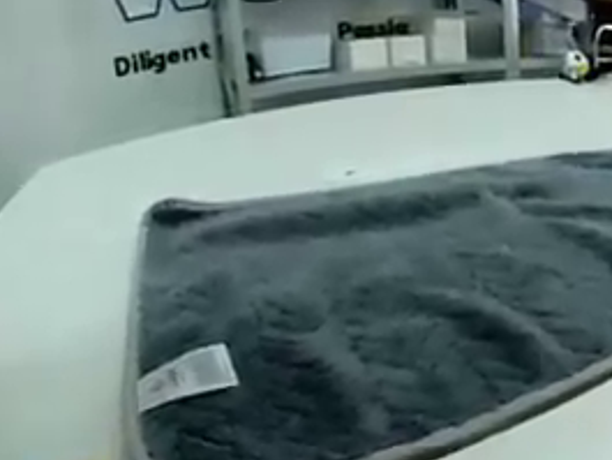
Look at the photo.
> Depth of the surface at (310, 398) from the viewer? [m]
0.215 meters
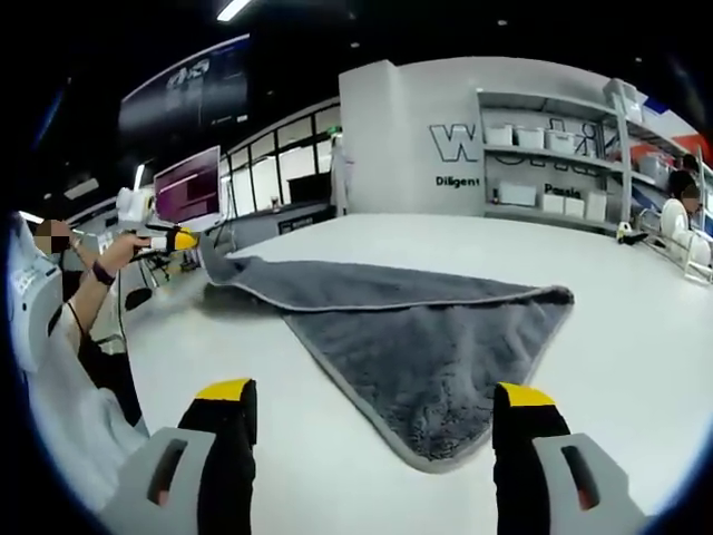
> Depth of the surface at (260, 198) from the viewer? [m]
4.764 meters
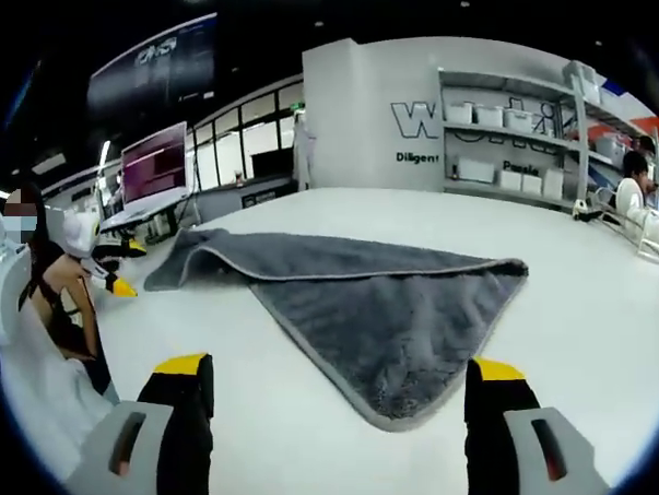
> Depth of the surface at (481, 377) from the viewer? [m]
0.068 meters
